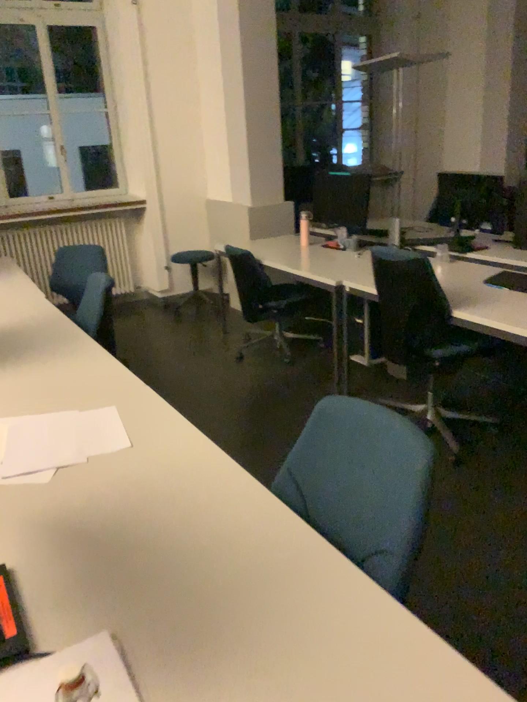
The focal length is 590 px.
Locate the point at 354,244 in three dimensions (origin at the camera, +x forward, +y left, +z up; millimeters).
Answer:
(4367, -683, 739)

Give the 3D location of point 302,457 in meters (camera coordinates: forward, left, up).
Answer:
(1.38, -0.09, -0.27)

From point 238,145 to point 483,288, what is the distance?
2.70 meters

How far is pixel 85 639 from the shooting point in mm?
961

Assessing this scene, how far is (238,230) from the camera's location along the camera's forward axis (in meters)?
4.95

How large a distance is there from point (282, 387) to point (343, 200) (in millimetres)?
1437

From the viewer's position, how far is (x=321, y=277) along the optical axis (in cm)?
341

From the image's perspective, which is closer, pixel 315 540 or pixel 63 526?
pixel 315 540

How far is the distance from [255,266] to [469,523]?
2.44 meters

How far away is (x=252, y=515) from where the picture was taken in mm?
1281

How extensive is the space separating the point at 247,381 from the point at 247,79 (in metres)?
2.54

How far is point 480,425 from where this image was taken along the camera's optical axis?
304 cm

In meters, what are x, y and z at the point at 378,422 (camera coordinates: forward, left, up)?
(1.24, -0.25, -0.17)

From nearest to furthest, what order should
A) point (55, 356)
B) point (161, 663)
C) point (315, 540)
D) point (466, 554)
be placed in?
point (161, 663) < point (315, 540) < point (466, 554) < point (55, 356)

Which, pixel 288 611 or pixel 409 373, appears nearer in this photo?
pixel 288 611

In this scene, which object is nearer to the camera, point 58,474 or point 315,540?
point 315,540

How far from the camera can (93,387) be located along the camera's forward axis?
1997mm

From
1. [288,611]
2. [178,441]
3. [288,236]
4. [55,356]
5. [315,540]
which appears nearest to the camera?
[288,611]

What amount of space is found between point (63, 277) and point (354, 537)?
361cm

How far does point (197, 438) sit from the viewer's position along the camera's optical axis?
63.4 inches

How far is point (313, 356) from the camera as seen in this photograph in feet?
13.8

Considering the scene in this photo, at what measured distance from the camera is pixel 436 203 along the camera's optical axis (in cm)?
398

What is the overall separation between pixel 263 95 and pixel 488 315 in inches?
126
